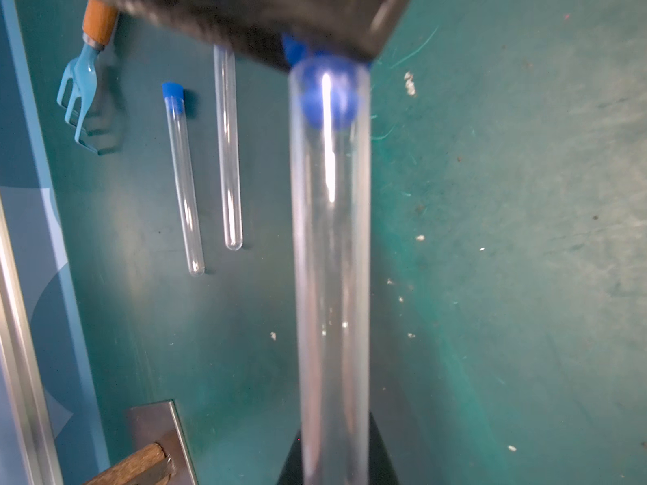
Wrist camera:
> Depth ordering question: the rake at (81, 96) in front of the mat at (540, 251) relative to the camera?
no
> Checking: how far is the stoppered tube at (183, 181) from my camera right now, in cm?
around 26.4 centimetres
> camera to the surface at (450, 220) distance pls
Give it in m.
around 0.145 metres
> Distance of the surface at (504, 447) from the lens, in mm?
around 136 millimetres
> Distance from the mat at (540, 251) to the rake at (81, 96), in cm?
around 43.7 centimetres
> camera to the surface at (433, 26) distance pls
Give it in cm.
around 14.5 centimetres
